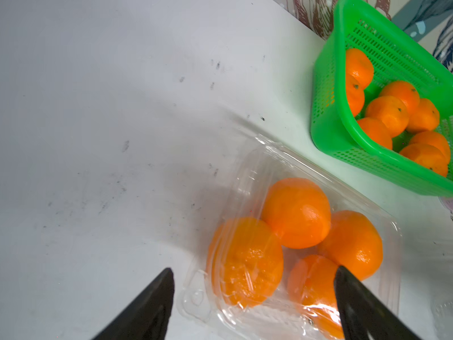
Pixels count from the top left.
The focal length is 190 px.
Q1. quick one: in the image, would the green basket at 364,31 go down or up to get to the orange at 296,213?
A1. down

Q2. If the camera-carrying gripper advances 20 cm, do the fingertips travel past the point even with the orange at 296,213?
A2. yes

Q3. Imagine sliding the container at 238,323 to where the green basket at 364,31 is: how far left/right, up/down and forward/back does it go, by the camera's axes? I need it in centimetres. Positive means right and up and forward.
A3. [+21.9, +38.3, +14.7]

